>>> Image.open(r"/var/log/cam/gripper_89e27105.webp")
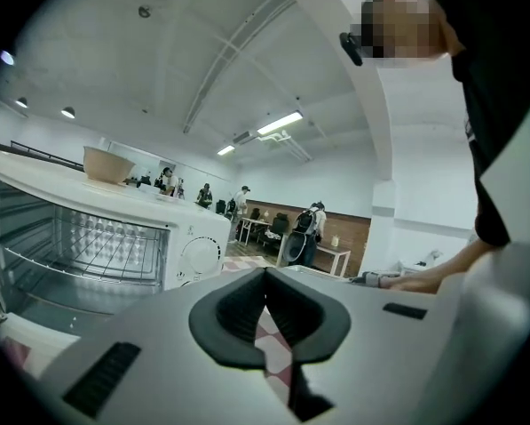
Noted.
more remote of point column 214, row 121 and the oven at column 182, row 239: point column 214, row 121
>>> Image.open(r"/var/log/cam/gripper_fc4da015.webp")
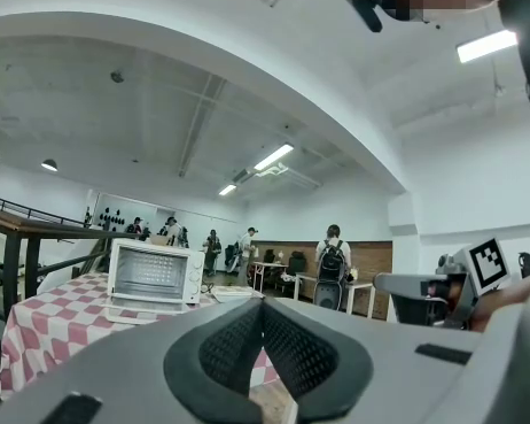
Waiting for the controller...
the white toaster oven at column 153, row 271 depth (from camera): 3 ft
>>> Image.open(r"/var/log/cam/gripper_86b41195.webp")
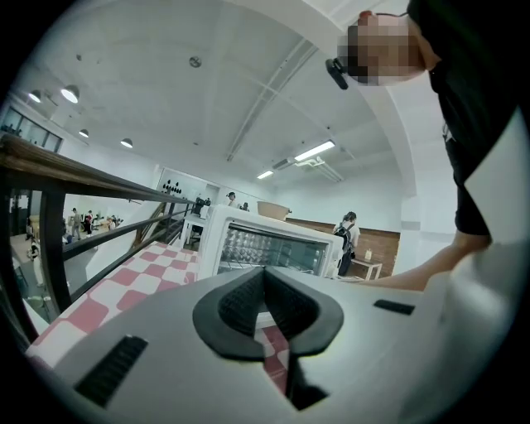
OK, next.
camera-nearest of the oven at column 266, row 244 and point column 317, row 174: the oven at column 266, row 244
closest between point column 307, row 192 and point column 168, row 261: point column 168, row 261
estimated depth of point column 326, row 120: 7 ft
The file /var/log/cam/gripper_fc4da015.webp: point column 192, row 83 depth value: 8 ft
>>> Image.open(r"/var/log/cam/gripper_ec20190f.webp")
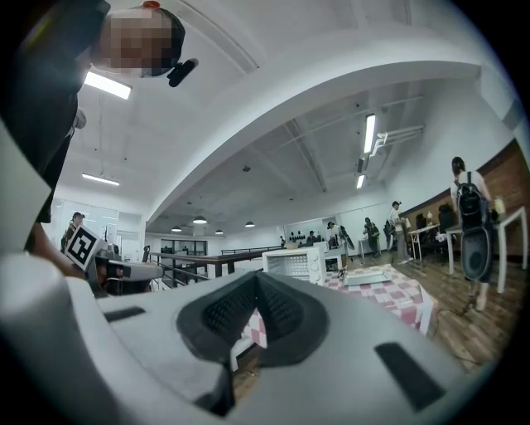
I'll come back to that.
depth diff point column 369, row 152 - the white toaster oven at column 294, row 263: 4 ft
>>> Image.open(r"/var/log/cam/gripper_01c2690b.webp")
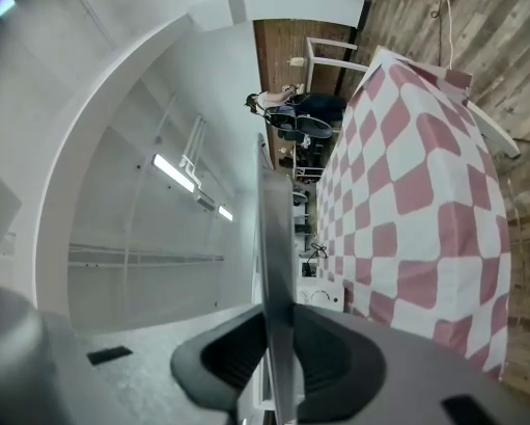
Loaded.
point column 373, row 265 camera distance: 1 ft
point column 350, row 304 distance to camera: 1 ft
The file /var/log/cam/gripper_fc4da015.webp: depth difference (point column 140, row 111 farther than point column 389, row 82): 4 ft
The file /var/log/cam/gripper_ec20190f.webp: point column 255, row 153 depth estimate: 11 ft
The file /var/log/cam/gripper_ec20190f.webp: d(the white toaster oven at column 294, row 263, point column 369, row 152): 11 ft
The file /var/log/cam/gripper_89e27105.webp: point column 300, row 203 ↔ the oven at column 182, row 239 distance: 12 ft
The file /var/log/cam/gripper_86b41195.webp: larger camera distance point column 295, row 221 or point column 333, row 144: point column 295, row 221
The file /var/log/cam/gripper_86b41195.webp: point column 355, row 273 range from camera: 8 ft
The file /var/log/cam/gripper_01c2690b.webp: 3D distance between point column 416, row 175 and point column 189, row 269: 16 ft
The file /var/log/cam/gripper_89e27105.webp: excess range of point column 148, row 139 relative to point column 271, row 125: 4 ft
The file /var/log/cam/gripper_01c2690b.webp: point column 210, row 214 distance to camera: 17 ft
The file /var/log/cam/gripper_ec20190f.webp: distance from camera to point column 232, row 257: 4 ft
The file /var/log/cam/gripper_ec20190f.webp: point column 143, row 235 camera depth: 12 ft
